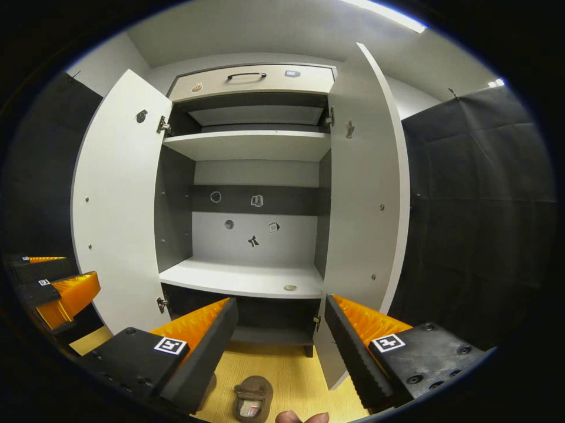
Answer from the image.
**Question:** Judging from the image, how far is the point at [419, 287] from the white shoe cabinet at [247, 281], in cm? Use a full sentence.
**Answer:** The actual distance between the point at [419, 287] and the white shoe cabinet at [247, 281] is close to 94.7 centimeters.

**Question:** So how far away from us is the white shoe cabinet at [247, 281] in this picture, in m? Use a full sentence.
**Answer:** The distance from the camera to the white shoe cabinet at [247, 281] is 0.510 meters.

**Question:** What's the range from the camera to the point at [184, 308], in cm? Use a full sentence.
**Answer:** Along the camera's viewing axis, the point at [184, 308] is 54.3 centimeters out.

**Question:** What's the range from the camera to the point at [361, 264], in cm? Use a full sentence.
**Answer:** Measured from the camera, the point at [361, 264] is 24.9 centimeters away.

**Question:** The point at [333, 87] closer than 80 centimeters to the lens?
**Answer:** Yes.

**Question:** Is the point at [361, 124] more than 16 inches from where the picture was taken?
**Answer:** No.

